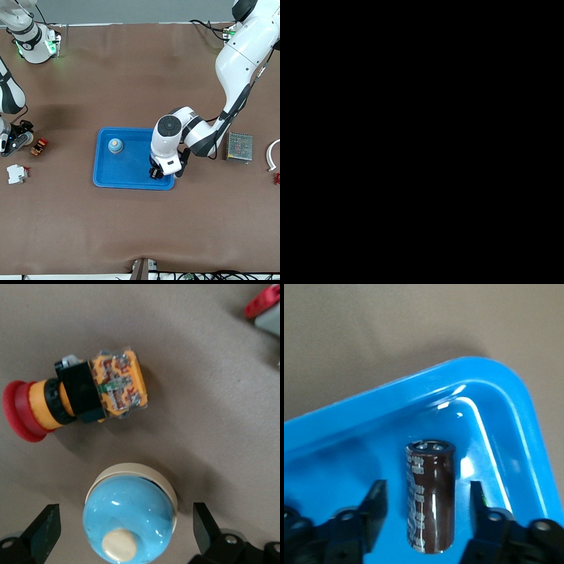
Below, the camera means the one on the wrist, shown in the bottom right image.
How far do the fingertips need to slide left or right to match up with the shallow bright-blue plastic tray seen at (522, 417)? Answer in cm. 5.3 cm to the right.
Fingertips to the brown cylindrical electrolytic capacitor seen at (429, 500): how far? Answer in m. 0.027 m.
